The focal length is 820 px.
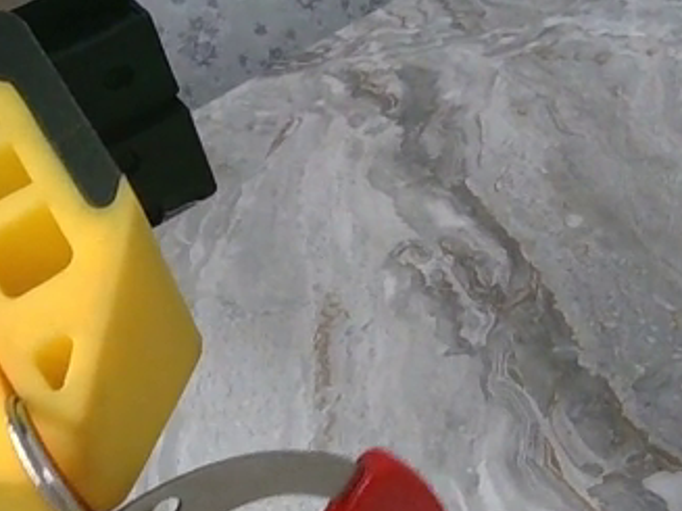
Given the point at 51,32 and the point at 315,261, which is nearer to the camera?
the point at 51,32

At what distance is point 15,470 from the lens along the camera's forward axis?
91 millimetres

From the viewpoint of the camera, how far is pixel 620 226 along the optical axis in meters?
0.47

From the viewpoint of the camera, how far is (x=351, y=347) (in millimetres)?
471

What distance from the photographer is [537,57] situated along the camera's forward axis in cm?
61.6

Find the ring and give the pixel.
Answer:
(255, 474)

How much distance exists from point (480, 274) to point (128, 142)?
0.34 metres

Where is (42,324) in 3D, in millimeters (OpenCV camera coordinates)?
(-36, 8, 98)

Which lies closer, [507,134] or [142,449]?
[142,449]

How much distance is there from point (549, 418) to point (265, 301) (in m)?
0.20

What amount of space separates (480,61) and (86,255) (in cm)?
57.5

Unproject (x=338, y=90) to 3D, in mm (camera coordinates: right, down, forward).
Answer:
(-2, -136, 677)

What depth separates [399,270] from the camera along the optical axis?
50.3cm

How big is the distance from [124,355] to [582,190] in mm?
437

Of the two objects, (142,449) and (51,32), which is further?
(51,32)

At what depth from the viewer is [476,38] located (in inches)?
26.14

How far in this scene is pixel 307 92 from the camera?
69.1cm

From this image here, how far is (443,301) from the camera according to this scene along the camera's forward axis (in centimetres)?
47.2
